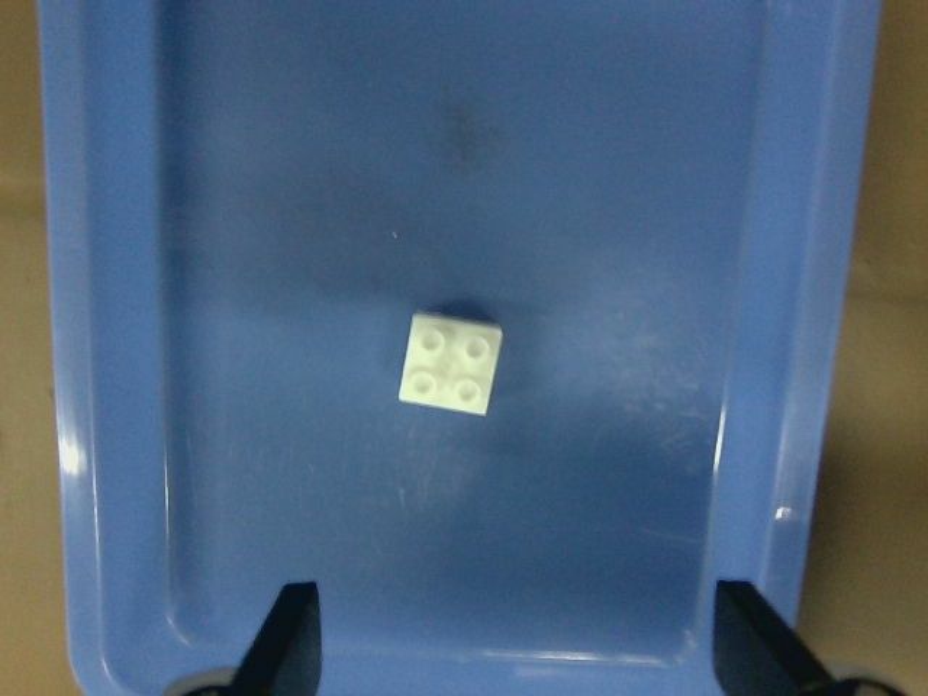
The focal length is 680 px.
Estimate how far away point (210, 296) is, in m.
0.240
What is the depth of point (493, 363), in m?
0.236
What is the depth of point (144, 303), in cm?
23.8
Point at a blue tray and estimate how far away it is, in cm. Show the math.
Location: (614, 180)
Edges: (55, 348), (833, 348)
Size in pixels = 833 - 55 = 778 px
Real size ≈ 25.0 cm
Depth = focal length · real size / size in pixels = 680 · 25.0 / 778 = 21.9 cm
